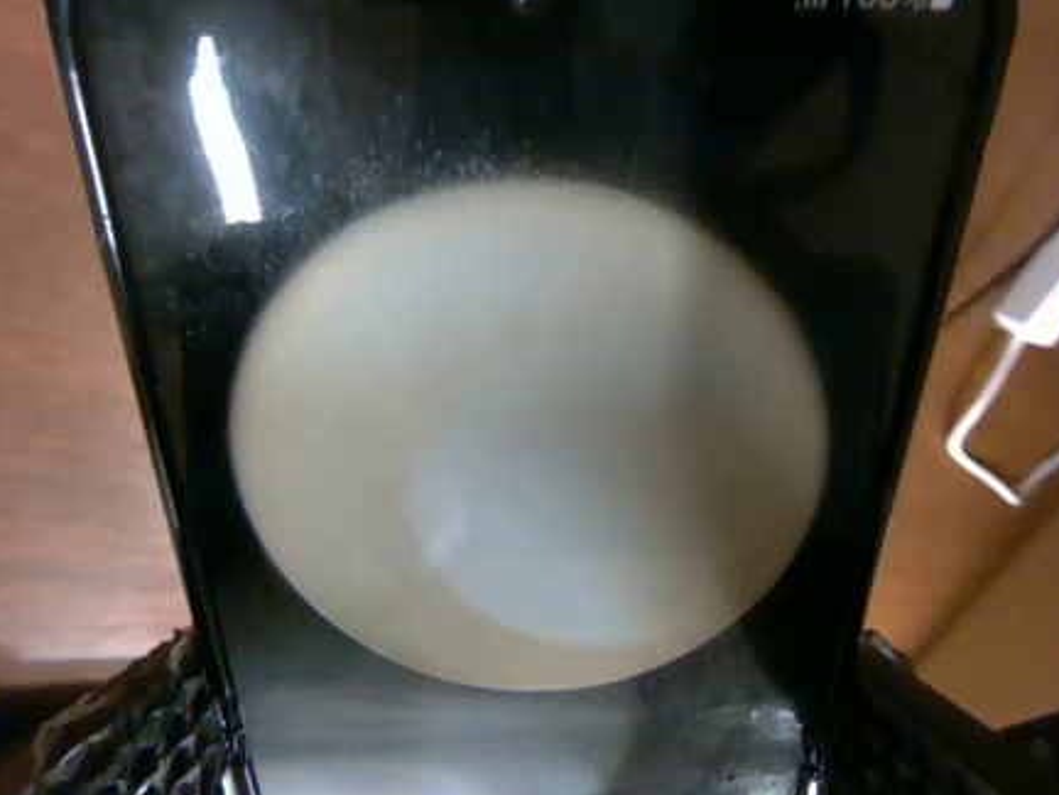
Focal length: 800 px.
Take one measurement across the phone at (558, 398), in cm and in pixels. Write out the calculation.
True span ≈ 7.4 cm
Endpoints: (140, 398), (915, 398)
Apparent span = 915 - 140 = 775 px
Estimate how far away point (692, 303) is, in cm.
7.2
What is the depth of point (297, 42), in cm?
6.2
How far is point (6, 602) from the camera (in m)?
0.285
